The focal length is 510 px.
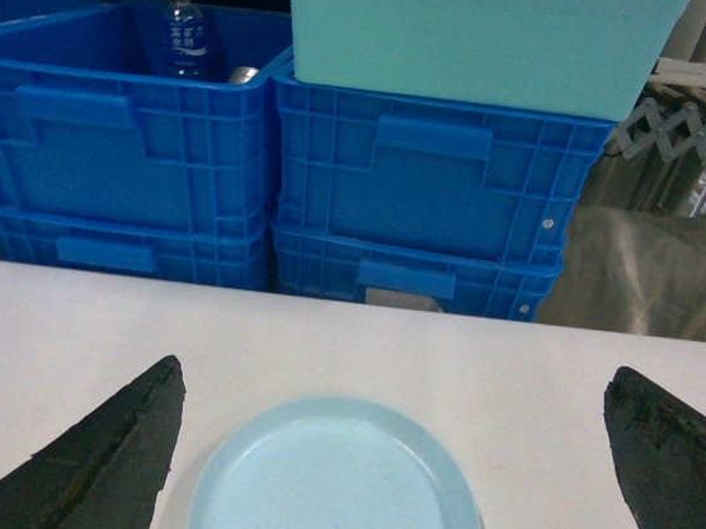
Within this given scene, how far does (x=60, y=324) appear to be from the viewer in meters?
0.466

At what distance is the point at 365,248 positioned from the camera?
538 mm

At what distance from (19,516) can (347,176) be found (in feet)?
1.514

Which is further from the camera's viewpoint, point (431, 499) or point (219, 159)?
point (219, 159)

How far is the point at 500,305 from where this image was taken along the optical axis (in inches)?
22.25

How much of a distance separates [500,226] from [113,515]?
1.596ft

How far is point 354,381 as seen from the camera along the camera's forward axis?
446mm

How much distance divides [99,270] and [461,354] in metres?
0.392

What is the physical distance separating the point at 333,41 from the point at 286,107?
0.078 meters

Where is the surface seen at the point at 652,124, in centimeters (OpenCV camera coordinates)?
(78.8, -36.9, 133.9)

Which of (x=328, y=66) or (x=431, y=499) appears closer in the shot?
(x=431, y=499)

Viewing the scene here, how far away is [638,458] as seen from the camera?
91 mm

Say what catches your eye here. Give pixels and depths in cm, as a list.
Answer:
- teal box (467, 28): 41.4 cm
- blue tray (334, 485): 35.7 cm

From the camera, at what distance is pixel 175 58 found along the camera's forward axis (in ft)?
2.384

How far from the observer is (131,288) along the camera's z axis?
51.8 centimetres

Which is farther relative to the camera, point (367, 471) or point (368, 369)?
point (368, 369)

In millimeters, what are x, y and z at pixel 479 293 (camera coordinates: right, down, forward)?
(138, 32, 559)

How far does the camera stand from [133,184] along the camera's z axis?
493 mm
